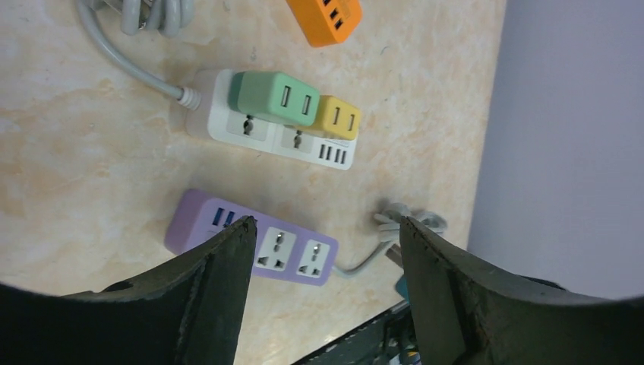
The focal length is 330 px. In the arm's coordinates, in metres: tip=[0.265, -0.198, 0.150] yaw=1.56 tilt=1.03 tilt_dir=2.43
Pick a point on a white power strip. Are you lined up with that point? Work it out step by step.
White power strip: pixel (218, 123)
Where the gripper would land, going straight down: (207, 192)
Offset right in the image ~ 0.005 m
Offset up in the image ~ 0.047 m
Image right, in the arm's axes = (cos(yaw), sin(yaw)) = (cos(1.56), sin(1.56)) = (0.011, 1.000)
Image up, in the arm's axes = (-sin(yaw), cos(yaw)) = (-1.000, 0.011)
Move = offset right * image right + offset up * image up = 0.005 * (0.011, 1.000) + 0.047 * (-1.000, 0.011) = (-0.047, 0.006) m
New position = tip + move = (0.265, -0.198) + (-0.047, 0.006) = (0.218, -0.192) m
Length of the move = sqrt((-0.047)**2 + 0.006**2) = 0.047 m
Lined up (within 0.02 m)? 0.047 >= 0.02, so no
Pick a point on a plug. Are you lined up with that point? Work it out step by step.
Plug: pixel (339, 115)
Where the gripper would land, going straight down: (207, 192)
Offset right in the image ~ 0.075 m
Offset up in the image ~ 0.054 m
Image right, in the arm's axes = (cos(yaw), sin(yaw)) = (cos(1.56), sin(1.56)) = (0.011, 1.000)
Image up, in the arm's axes = (-sin(yaw), cos(yaw)) = (-1.000, 0.011)
Move = offset right * image right + offset up * image up = 0.075 * (0.011, 1.000) + 0.054 * (-1.000, 0.011) = (-0.053, 0.076) m
New position = tip + move = (0.265, -0.198) + (-0.053, 0.076) = (0.212, -0.122) m
Length of the move = sqrt((-0.053)**2 + 0.076**2) = 0.093 m
Lined up (within 0.02 m)? 0.093 >= 0.02, so no
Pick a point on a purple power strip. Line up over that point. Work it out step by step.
Purple power strip: pixel (296, 252)
Where the gripper would land, going straight down: (207, 192)
Offset right in the image ~ 0.079 m
Offset up in the image ~ -0.063 m
Image right, in the arm's axes = (cos(yaw), sin(yaw)) = (cos(1.56), sin(1.56)) = (0.011, 1.000)
Image up, in the arm's axes = (-sin(yaw), cos(yaw)) = (-1.000, 0.011)
Move = offset right * image right + offset up * image up = 0.079 * (0.011, 1.000) + (-0.063) * (-1.000, 0.011) = (0.064, 0.078) m
New position = tip + move = (0.265, -0.198) + (0.064, 0.078) = (0.329, -0.120) m
Length of the move = sqrt(0.064**2 + 0.078**2) = 0.101 m
Already lined up (within 0.02 m)? 0.101 >= 0.02, so no
